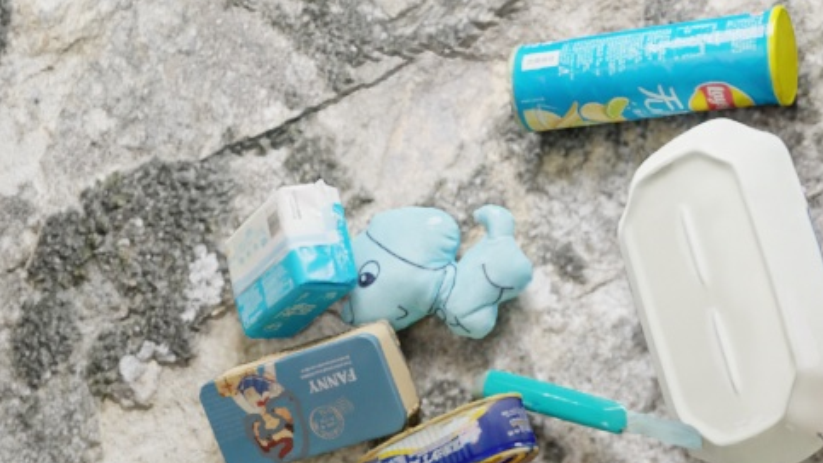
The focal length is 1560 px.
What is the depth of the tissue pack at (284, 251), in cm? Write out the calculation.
Opposite edges: (290, 185), (289, 337)
True span parallel to the image plane ~ 12.5 cm
Apparent span = sqrt((290 - 289)**2 + (337 - 185)**2) = 152 px
Distance = focal length * true span / apparent span = 1560 * 12.5 / 152 = 128.3 cm
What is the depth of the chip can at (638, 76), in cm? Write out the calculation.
Opposite edges: (511, 84), (798, 54)
True span parallel to the image plane ~ 22.0 cm
Apparent span = sqrt((798 - 511)**2 + (84 - 54)**2) = 289 px
Distance = focal length * true span / apparent span = 1560 * 22.0 / 289 = 118.8 cm
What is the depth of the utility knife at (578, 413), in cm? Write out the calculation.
Opposite edges: (484, 382), (703, 441)
True span parallel to the image plane ~ 17.3 cm
Apparent span = sqrt((703 - 484)**2 + (441 - 382)**2) = 227 px
Distance = focal length * true span / apparent span = 1560 * 17.3 / 227 = 118.9 cm
